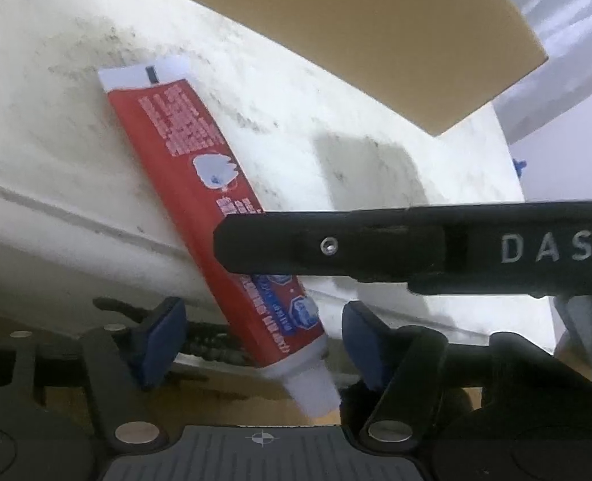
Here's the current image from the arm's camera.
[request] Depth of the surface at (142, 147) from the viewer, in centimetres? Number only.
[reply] 12.2
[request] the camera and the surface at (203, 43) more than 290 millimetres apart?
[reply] no
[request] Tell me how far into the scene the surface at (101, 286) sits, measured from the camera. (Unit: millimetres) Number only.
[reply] 116
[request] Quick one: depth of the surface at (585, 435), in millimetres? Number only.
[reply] 53
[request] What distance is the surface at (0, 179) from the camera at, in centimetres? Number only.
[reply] 9.6
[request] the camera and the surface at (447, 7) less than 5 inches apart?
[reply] no
